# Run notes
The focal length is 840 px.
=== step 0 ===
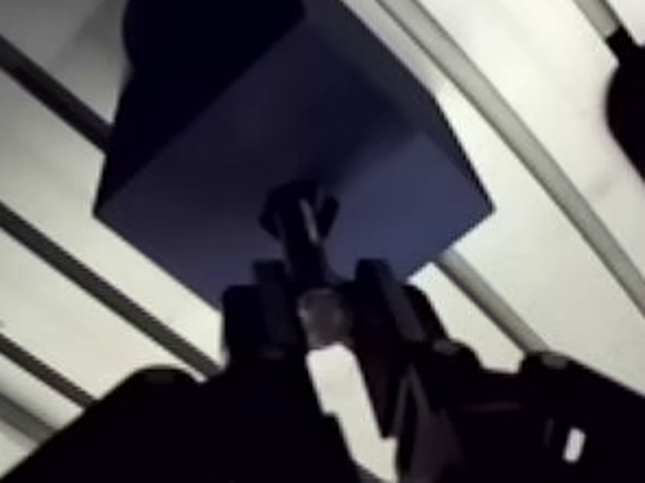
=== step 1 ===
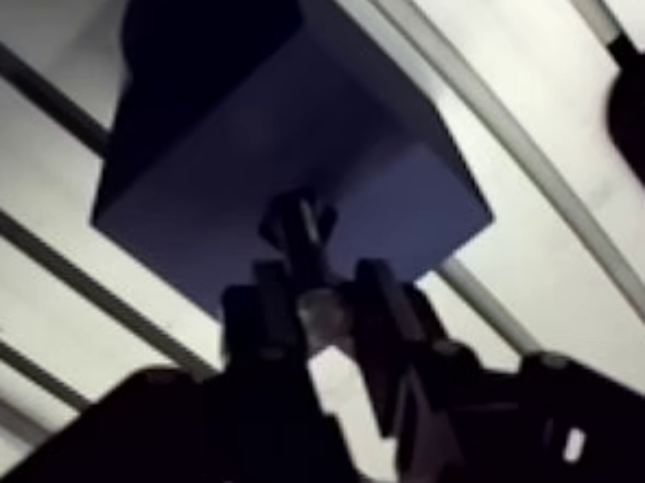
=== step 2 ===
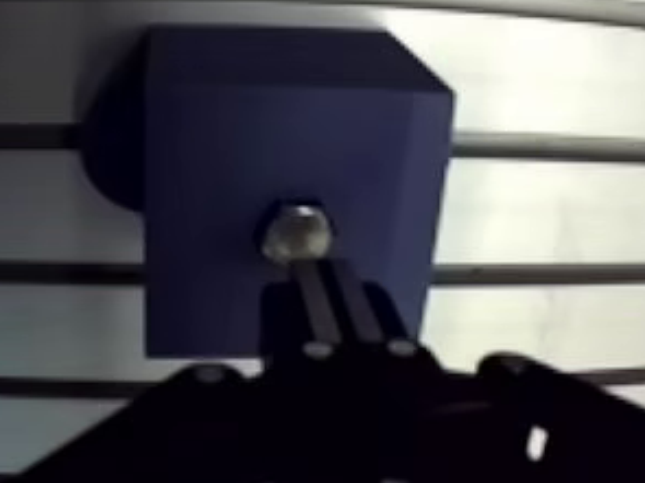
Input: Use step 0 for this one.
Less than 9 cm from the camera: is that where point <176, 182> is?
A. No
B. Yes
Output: A.
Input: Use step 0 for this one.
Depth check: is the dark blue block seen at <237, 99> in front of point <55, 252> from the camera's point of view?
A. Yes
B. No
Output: A.
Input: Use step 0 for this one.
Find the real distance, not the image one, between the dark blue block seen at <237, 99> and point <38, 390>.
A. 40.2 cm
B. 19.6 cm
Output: B.
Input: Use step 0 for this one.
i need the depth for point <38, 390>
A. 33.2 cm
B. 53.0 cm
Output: A.
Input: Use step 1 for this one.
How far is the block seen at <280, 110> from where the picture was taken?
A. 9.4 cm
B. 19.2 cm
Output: B.
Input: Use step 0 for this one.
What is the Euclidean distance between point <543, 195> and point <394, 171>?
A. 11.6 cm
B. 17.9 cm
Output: A.
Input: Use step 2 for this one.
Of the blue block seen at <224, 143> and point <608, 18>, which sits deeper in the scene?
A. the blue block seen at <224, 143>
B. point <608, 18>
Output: B.
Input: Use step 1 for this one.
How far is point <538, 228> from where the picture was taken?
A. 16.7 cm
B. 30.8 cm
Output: B.
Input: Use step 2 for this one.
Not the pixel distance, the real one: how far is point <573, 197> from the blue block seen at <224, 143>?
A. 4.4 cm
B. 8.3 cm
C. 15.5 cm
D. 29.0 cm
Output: C.
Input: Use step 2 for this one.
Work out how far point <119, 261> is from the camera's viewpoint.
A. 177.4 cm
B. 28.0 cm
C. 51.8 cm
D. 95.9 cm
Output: B.
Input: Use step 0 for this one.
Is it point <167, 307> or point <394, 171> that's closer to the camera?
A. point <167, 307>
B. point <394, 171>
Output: B.
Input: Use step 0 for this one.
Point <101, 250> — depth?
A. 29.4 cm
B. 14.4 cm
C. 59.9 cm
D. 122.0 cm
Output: A.
